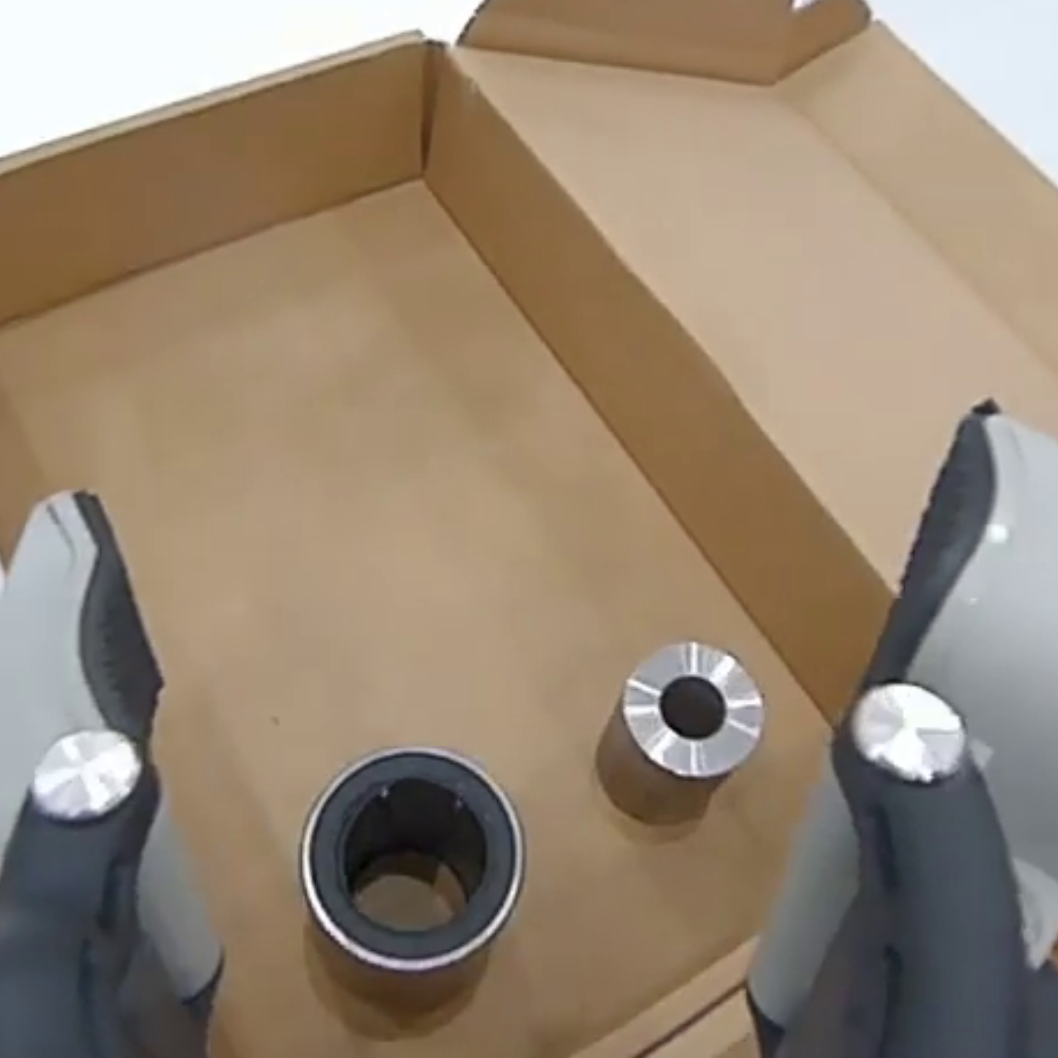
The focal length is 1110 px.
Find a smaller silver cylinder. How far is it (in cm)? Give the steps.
Location: (687, 724)
Edges: (623, 686), (729, 776)
Apparent size = √((729 − 623)² + (776 − 686)²) = 139 px
Real size ≈ 3.7 cm
Distance from the camera = focal length × real size / apparent size = 1110 × 3.7 / 139 = 29.5 cm
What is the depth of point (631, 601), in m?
0.368
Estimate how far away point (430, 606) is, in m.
0.361
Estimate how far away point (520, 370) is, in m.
0.413
